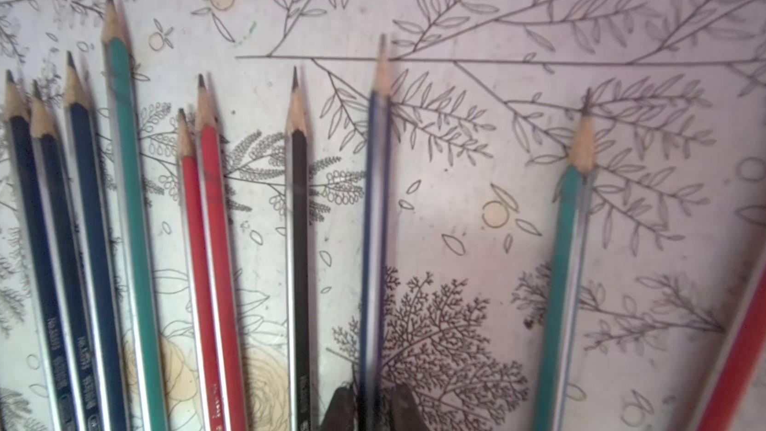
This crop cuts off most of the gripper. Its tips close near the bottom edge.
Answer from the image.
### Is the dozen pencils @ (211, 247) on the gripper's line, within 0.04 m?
No.

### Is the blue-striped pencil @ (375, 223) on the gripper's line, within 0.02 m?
No.

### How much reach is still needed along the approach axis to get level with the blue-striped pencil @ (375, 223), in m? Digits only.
0.021

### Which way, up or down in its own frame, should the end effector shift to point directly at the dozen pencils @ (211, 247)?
up

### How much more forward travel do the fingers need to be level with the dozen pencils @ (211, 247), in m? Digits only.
0.024

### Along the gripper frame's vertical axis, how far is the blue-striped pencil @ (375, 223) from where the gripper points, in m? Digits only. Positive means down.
-0.049

